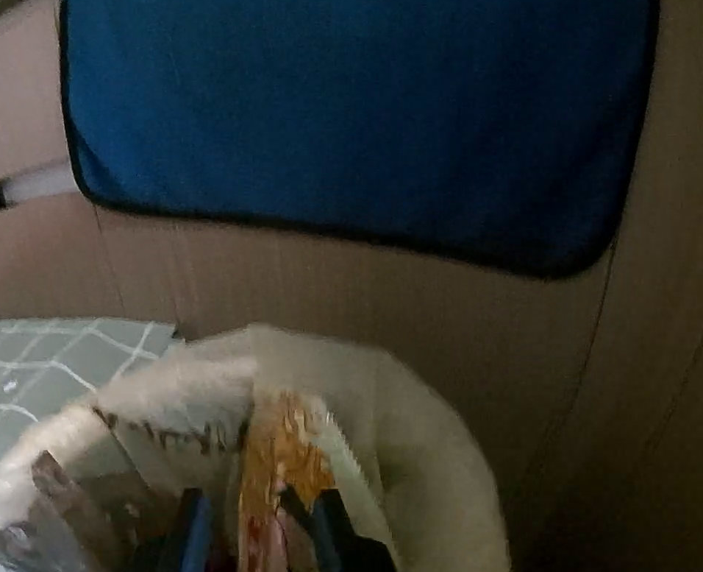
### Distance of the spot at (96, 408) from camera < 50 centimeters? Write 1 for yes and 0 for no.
1

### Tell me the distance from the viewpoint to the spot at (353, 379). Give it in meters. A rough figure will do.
0.21 meters from the camera.

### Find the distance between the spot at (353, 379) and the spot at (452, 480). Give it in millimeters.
Straight line: 72 millimeters.

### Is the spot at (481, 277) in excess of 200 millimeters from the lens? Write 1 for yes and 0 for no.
1

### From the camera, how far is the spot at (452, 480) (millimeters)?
158 millimeters.

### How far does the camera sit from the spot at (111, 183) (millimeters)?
Roughly 276 millimeters.

